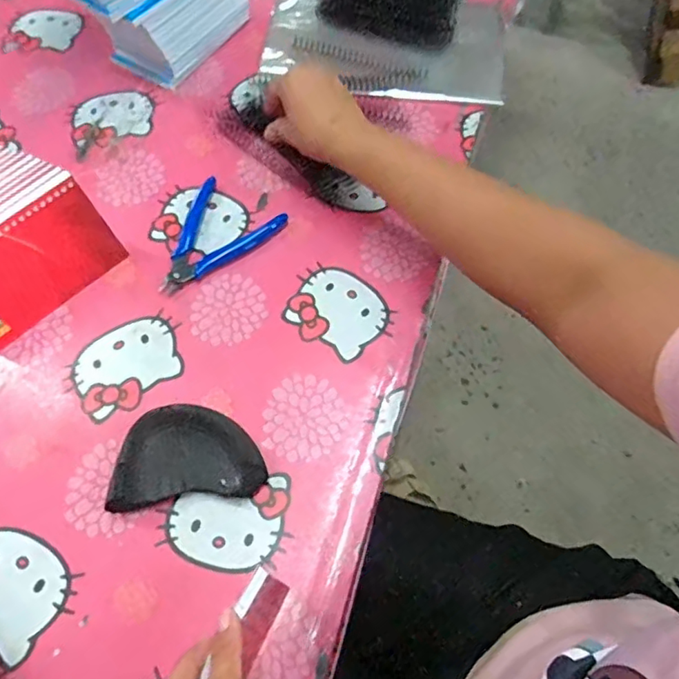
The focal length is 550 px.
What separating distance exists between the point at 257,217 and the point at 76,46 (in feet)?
1.023

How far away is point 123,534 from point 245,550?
0.085m

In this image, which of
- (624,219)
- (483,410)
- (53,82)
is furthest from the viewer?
(624,219)

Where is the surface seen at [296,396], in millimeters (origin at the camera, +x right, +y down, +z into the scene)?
(-33, 44, 428)

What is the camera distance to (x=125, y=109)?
559mm

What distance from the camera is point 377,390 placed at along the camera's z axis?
43.1 cm

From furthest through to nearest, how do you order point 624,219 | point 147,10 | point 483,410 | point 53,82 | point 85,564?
point 624,219 > point 483,410 > point 53,82 > point 147,10 > point 85,564

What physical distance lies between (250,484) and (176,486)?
0.166 feet

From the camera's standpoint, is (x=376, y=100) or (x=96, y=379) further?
(x=376, y=100)

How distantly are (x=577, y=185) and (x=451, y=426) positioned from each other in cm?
82.7

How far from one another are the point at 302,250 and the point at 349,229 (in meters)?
0.050

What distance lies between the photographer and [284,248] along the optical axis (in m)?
0.489

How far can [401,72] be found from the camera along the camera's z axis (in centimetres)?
57.2

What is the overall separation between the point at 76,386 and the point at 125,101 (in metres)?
0.313

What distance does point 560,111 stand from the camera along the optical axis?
5.170ft

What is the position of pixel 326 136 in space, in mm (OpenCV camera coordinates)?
(-11, -159, 433)

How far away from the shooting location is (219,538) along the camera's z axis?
381 millimetres

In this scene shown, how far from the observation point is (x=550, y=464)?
1258mm

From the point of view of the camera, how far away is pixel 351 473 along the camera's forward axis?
404 mm

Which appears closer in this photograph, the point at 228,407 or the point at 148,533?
the point at 148,533

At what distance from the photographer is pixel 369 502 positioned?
0.393m

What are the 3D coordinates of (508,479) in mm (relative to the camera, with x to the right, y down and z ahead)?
(380, 315, 1241)
